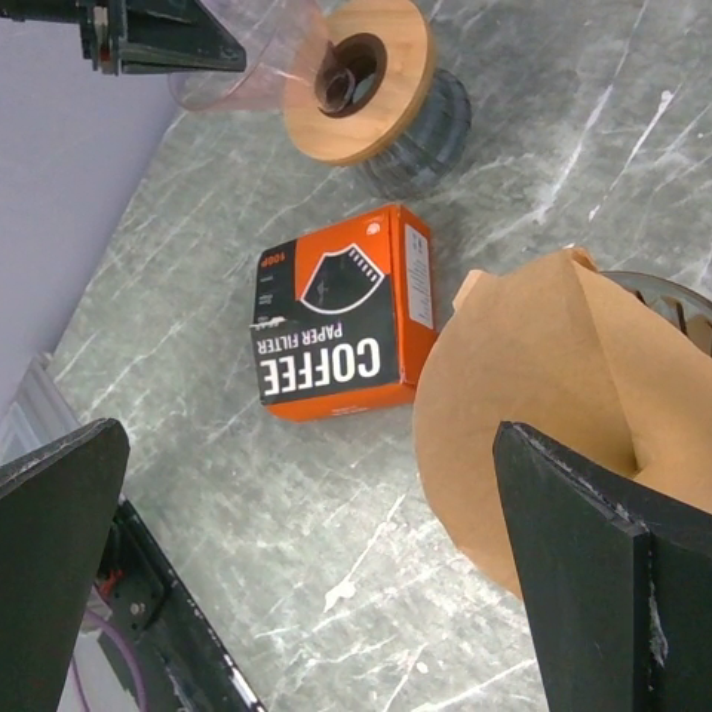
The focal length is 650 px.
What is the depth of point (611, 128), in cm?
43.3
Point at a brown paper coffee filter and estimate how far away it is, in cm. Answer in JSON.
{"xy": [556, 356], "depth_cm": 24.0}
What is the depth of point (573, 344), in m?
0.235
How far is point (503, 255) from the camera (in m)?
0.465
